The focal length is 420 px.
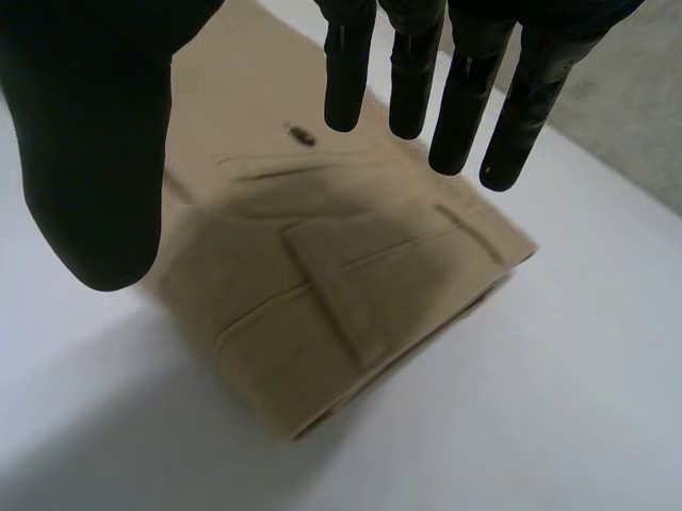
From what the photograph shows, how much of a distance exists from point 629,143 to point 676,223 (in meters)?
0.134

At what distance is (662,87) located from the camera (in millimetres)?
581

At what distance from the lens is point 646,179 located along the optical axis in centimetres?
62.9

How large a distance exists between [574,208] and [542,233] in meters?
0.097

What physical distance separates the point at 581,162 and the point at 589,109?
0.303ft

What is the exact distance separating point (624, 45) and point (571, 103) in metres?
0.096

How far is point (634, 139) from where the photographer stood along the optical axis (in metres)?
0.620

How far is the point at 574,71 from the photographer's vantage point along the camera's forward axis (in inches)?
24.80

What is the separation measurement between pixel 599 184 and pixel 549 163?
3.25 inches

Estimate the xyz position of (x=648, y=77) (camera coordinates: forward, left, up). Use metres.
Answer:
(0.585, -0.438, 0.246)

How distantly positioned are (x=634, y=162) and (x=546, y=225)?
0.287 m

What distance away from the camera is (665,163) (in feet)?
1.998

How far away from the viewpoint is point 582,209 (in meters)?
0.523

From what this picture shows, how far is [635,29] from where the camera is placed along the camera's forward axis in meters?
0.575

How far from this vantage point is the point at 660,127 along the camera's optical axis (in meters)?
0.598

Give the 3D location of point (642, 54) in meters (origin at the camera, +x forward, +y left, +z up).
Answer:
(0.581, -0.426, 0.276)

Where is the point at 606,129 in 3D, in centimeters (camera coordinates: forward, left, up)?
(63.4, -41.1, 18.7)

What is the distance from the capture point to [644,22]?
56.8cm
